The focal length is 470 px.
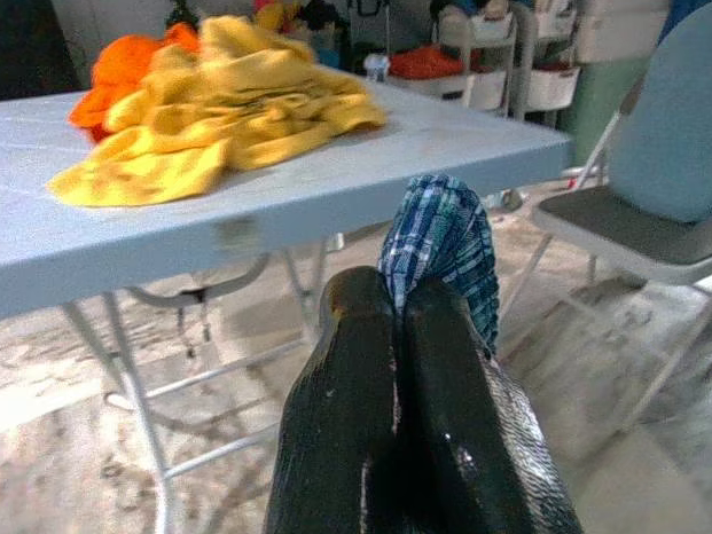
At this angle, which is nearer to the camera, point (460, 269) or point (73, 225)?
point (460, 269)

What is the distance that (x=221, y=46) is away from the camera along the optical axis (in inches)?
19.33

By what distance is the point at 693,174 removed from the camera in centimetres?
94.6

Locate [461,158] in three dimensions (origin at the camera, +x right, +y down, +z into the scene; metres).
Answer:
(0.104, -0.107, 0.460)

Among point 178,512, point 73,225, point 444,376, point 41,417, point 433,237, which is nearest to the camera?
point 444,376

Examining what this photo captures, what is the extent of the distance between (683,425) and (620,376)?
6.47 inches

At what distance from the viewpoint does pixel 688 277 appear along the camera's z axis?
2.787 feet

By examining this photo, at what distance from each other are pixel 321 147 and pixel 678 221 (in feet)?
2.849

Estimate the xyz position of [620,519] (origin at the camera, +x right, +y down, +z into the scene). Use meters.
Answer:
(0.488, 0.466, 0.850)

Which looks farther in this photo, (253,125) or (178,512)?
(178,512)

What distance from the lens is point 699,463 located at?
93.8 cm

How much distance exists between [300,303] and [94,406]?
674mm

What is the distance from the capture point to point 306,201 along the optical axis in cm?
38.7

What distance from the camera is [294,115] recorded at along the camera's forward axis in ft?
1.593

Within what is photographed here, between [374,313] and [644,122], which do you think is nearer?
[374,313]

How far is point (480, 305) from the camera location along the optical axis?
10.6 cm

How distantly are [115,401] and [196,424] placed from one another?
0.261m

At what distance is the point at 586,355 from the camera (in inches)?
47.41

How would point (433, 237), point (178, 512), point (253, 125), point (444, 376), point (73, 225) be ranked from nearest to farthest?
point (444, 376)
point (433, 237)
point (73, 225)
point (253, 125)
point (178, 512)

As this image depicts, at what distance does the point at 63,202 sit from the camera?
15.81 inches

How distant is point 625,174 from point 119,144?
1034mm

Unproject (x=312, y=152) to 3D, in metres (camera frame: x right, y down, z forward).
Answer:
(-0.046, -0.120, 0.490)
